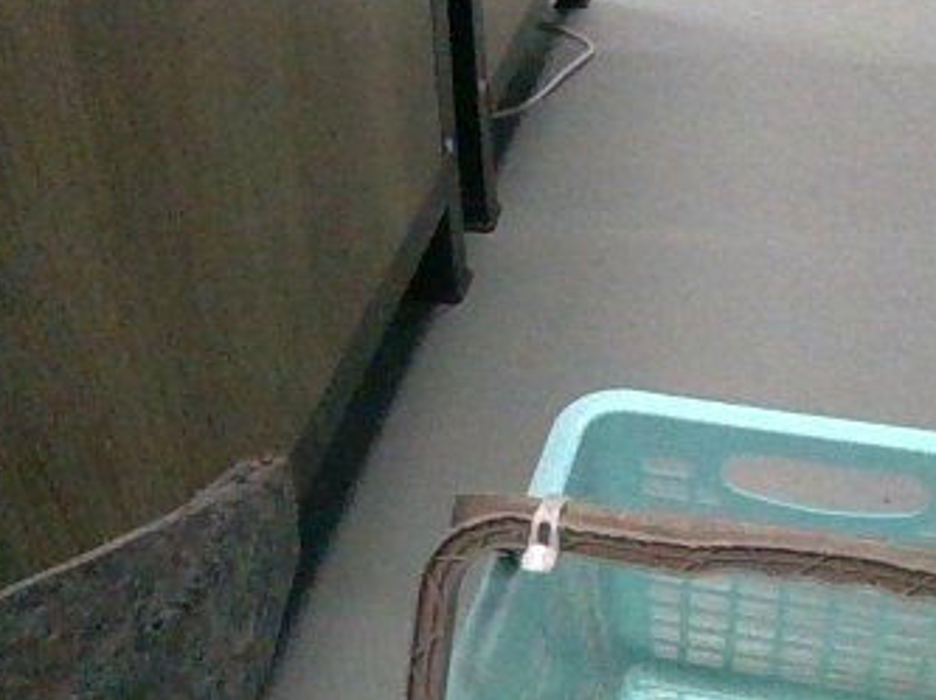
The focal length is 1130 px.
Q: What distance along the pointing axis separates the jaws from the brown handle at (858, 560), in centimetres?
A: 18.9 cm more.
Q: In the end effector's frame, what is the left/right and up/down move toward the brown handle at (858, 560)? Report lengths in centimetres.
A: You'd move 6.6 cm to the right and 20.2 cm down.
